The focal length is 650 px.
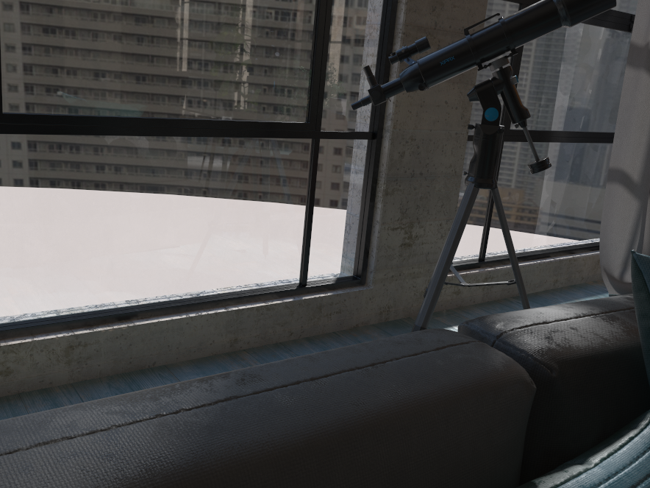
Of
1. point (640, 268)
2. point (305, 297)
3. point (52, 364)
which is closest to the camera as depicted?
point (640, 268)

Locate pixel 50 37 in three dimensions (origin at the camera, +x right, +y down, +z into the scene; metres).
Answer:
(-0.79, -0.60, 1.87)

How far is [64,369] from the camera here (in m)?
2.08

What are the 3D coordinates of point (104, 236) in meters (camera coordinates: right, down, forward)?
(-0.72, -0.02, 2.11)

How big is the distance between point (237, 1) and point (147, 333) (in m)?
1.17

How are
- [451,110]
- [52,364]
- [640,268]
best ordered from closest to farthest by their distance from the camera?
1. [640,268]
2. [52,364]
3. [451,110]

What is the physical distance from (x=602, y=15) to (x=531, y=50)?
1.81ft

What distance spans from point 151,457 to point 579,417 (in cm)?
66

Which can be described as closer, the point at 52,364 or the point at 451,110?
the point at 52,364

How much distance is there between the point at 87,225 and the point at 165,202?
0.27 metres

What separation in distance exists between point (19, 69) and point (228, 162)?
0.74 metres

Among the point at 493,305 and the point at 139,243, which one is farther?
the point at 493,305

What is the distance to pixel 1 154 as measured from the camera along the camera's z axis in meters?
1.87

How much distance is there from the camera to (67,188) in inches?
79.0

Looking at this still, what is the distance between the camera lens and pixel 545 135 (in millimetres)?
3324

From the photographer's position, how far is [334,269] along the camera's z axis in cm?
274

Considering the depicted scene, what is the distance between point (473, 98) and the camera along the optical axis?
2.04 metres

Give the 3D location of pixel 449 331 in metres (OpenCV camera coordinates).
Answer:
(0.19, 0.13, 1.01)

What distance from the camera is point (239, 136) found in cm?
230

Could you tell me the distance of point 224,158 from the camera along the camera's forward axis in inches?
90.6

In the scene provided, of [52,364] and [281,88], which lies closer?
[52,364]

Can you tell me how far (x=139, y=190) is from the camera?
2.14 m

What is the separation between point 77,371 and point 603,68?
9.77 ft
